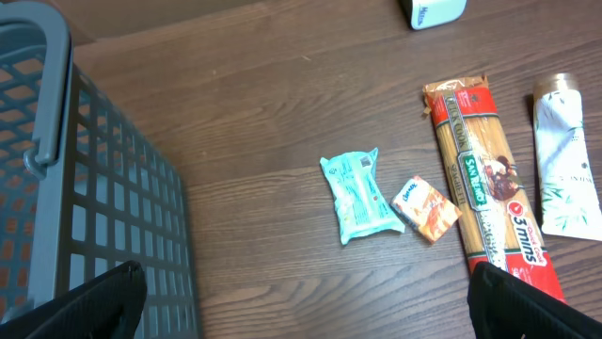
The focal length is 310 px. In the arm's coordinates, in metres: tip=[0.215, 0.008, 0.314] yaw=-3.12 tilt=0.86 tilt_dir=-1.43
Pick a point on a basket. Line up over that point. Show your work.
Basket: pixel (92, 201)
Going straight down, the gripper lands at: (337, 293)
Error right in the image ≈ -0.180 m
Error up in the image ≈ 0.062 m
Image right, in the arm's axes = (cos(yaw), sin(yaw)) = (cos(-3.12), sin(-3.12)) = (-1.000, -0.022)
Image up, in the arm's axes = (-sin(yaw), cos(yaw)) = (0.022, -1.000)
Move = error right × image right + error up × image up = -0.180 × (-1.000, -0.022) + 0.062 × (0.022, -1.000) = (0.181, -0.058) m
Goal = tip + move = (0.215, 0.008) + (0.181, -0.058) = (0.396, -0.050) m
Length of the move = √(0.181² + (-0.058)²) = 0.190 m
Lined up before moving (within 0.02 m)? 0.190 ≥ 0.02, so no
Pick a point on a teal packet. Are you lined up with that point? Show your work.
Teal packet: pixel (367, 216)
Going straight down, the gripper lands at: (337, 293)
Error right in the image ≈ 0.043 m
Error up in the image ≈ 0.092 m
Image right, in the arm's axes = (cos(yaw), sin(yaw)) = (cos(-3.12), sin(-3.12)) = (-1.000, -0.022)
Image up, in the arm's axes = (-sin(yaw), cos(yaw)) = (0.022, -1.000)
Move = error right × image right + error up × image up = 0.043 × (-1.000, -0.022) + 0.092 × (0.022, -1.000) = (-0.041, -0.093) m
Goal = tip + move = (0.215, 0.008) + (-0.041, -0.093) = (0.174, -0.085) m
Length of the move = √((-0.041)² + (-0.093)²) = 0.102 m
Lined up (within 0.02 m)? 0.102 ≥ 0.02, so no
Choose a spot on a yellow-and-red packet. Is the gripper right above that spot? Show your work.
Yellow-and-red packet: pixel (420, 203)
Going straight down, the gripper lands at: (337, 293)
Error right in the image ≈ 0.111 m
Error up in the image ≈ 0.106 m
Image right, in the arm's axes = (cos(yaw), sin(yaw)) = (cos(-3.12), sin(-3.12)) = (-1.000, -0.022)
Image up, in the arm's axes = (-sin(yaw), cos(yaw)) = (0.022, -1.000)
Move = error right × image right + error up × image up = 0.111 × (-1.000, -0.022) + 0.106 × (0.022, -1.000) = (-0.109, -0.108) m
Goal = tip + move = (0.215, 0.008) + (-0.109, -0.108) = (0.106, -0.100) m
Length of the move = √((-0.109)² + (-0.108)²) = 0.153 m
Lined up (within 0.02 m)? 0.153 ≥ 0.02, so no
